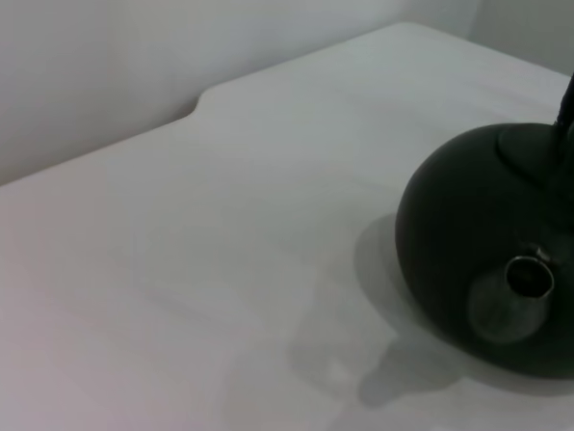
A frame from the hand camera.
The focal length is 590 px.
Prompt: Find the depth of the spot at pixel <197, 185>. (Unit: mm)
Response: Roughly 361 millimetres from the viewpoint.

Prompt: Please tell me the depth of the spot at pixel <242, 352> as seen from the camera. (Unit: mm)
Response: Close to 257 millimetres.

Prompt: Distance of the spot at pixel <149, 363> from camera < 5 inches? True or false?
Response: false

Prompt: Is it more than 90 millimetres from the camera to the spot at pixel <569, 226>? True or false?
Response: true

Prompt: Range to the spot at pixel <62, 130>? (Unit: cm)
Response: Looks like 38 centimetres.

